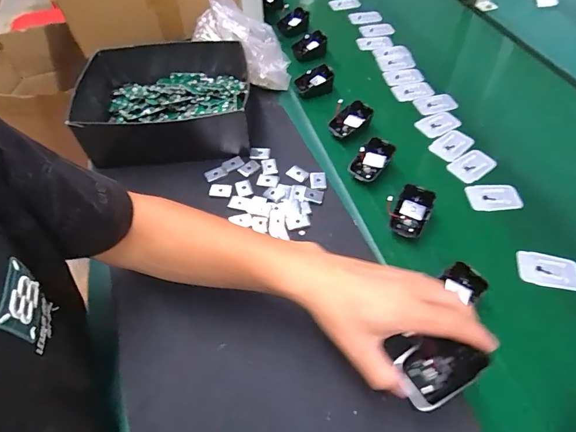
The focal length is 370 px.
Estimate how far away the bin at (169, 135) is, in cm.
58.6
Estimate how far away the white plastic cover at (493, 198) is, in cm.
52.7
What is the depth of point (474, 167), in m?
0.561
